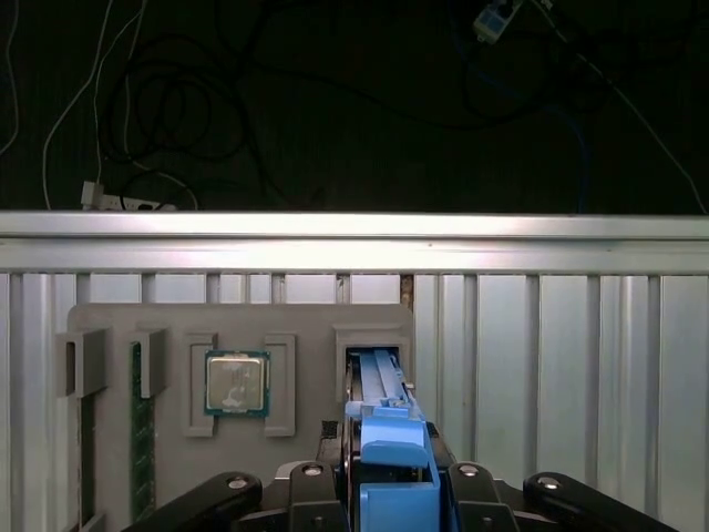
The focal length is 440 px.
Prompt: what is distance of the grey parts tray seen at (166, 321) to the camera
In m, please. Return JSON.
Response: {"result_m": 0.263}

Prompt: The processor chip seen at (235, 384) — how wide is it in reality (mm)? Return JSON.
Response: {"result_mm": 36}

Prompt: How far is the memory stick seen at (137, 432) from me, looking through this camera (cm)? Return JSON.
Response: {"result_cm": 24.3}

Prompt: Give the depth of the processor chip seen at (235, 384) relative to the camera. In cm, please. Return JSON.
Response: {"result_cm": 25.3}

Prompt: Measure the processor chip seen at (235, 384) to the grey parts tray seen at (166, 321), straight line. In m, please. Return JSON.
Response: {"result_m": 0.057}

